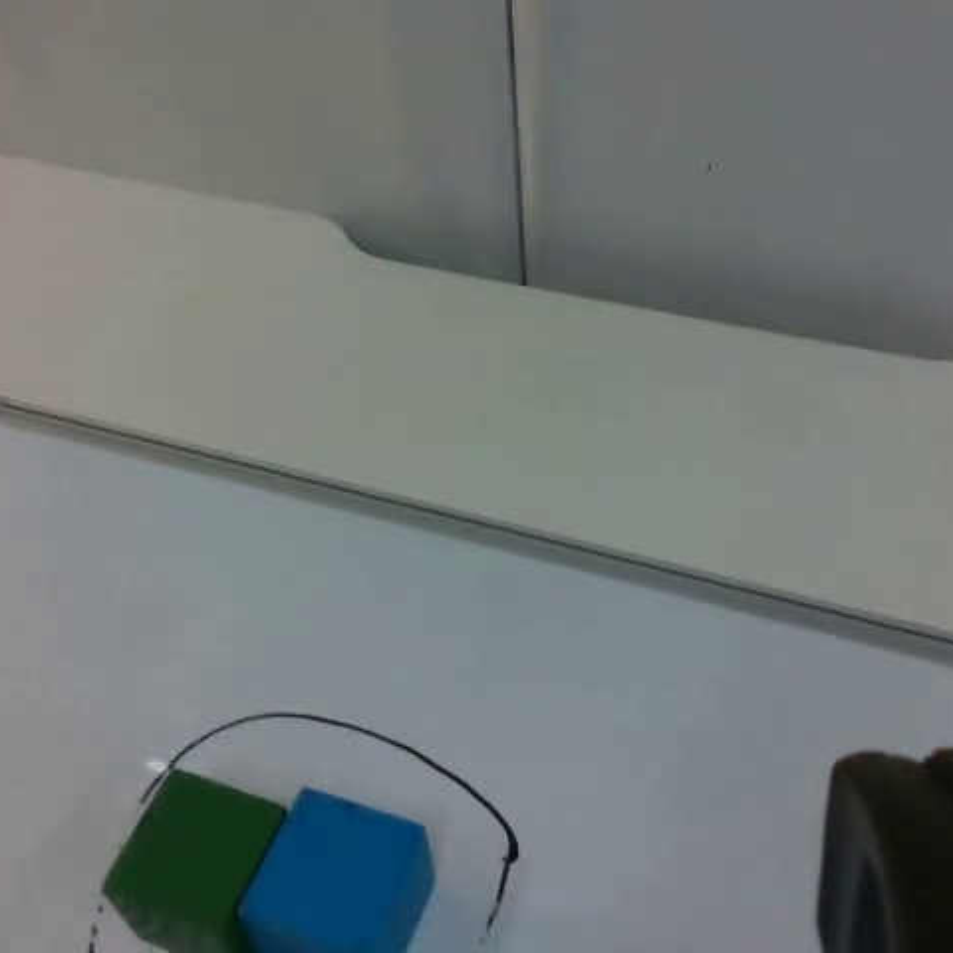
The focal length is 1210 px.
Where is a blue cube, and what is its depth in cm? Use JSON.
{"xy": [342, 884], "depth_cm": 41.7}
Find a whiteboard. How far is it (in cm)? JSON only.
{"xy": [72, 604], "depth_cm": 57.8}
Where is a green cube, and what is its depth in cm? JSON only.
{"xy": [179, 878], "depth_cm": 42.3}
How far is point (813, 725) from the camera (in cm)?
50.3
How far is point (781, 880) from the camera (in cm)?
46.0
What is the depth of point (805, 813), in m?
0.478
